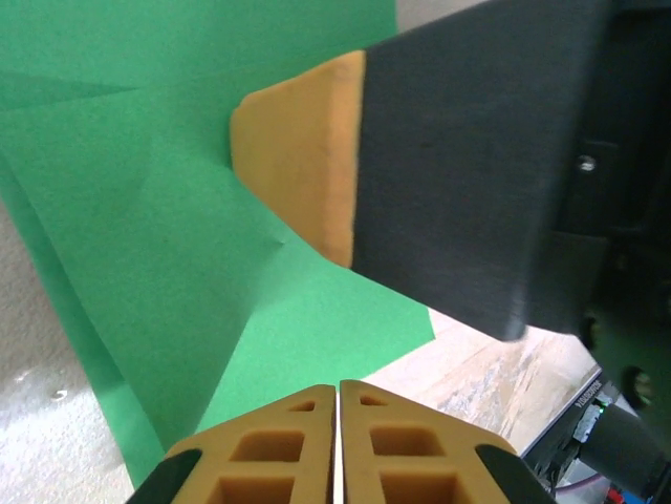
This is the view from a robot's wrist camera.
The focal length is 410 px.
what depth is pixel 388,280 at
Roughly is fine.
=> 7 centimeters.
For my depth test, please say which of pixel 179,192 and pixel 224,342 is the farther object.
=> Pixel 224,342.
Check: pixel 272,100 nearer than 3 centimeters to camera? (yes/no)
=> No.
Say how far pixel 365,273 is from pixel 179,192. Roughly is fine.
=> 5 centimeters.
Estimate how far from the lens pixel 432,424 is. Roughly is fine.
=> 7 centimeters.
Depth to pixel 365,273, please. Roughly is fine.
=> 7 centimeters.
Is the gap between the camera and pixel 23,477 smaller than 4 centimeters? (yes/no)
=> No.
